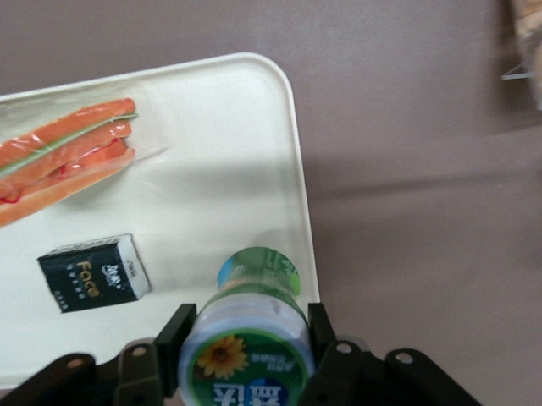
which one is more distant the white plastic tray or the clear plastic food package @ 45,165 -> the white plastic tray
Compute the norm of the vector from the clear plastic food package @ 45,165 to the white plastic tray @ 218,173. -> 11.6 cm
